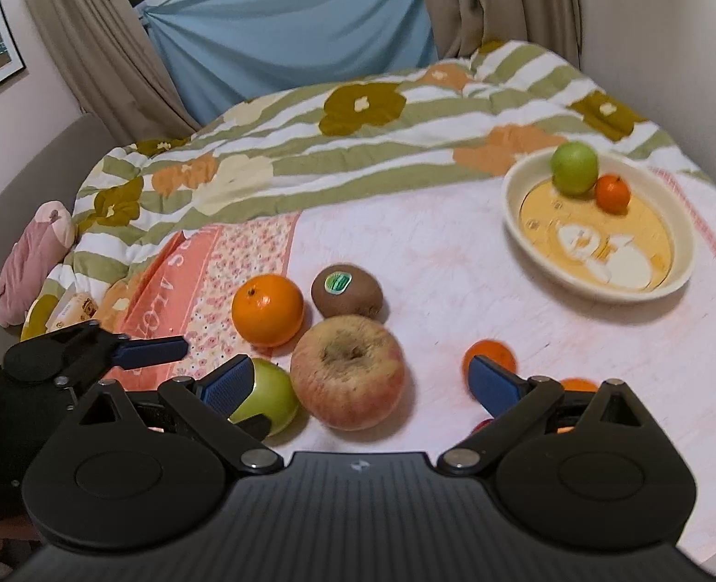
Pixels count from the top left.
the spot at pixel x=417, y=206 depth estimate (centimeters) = 34.5
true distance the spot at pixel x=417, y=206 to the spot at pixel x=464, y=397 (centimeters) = 20.4
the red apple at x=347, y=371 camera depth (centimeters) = 18.6
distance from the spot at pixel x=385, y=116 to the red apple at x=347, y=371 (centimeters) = 79.3
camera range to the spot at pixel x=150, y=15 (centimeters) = 92.5
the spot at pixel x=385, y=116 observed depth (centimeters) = 80.5
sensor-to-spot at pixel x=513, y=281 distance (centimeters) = 26.1
